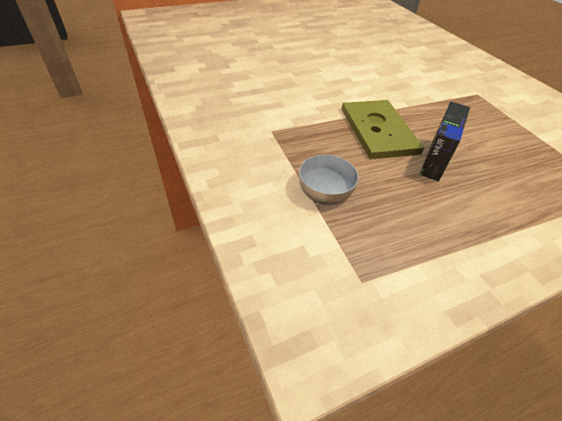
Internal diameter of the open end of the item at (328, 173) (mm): 74
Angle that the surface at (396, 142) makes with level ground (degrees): 0
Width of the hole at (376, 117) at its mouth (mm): 30
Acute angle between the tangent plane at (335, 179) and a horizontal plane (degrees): 0
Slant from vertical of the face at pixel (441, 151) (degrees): 0
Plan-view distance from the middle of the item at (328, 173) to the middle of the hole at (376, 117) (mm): 182
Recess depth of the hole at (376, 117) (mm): 6
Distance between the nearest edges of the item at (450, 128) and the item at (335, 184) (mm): 103
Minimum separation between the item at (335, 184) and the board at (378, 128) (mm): 58
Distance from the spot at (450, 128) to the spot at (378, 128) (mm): 119
